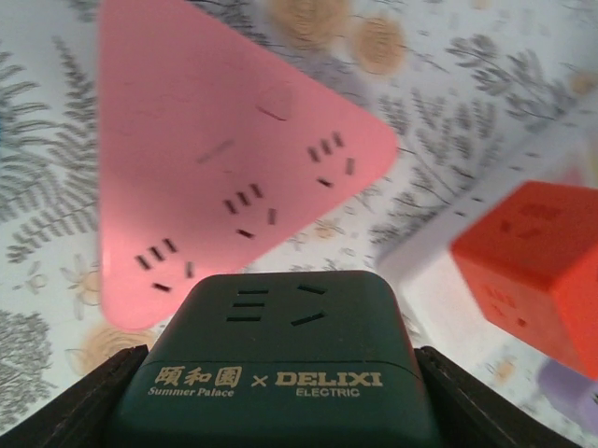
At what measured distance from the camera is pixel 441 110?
230mm

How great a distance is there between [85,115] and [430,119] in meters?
0.18

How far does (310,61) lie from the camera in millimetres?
199

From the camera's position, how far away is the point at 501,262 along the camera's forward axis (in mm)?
184

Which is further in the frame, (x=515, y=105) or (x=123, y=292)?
(x=515, y=105)

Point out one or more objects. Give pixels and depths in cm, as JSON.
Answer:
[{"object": "dark green cube plug", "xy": [272, 373], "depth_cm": 7.1}, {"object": "pink triangular socket block", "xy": [216, 177], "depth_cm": 16.0}]

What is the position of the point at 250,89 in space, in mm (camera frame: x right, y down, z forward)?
(-19, -51, 153)

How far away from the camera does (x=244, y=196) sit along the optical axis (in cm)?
16.7

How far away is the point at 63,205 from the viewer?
0.573ft

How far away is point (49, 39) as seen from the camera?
0.16 metres

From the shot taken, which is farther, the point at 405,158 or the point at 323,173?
the point at 405,158

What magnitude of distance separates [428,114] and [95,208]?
179mm

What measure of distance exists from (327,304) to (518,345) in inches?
9.90

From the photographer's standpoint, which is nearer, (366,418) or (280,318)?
(366,418)

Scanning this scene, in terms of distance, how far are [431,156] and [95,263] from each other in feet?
0.61

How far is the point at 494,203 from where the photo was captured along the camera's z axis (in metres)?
0.22

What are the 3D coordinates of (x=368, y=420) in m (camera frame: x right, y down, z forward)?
(0.010, 0.030, 0.062)

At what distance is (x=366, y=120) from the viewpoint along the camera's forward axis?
179 mm
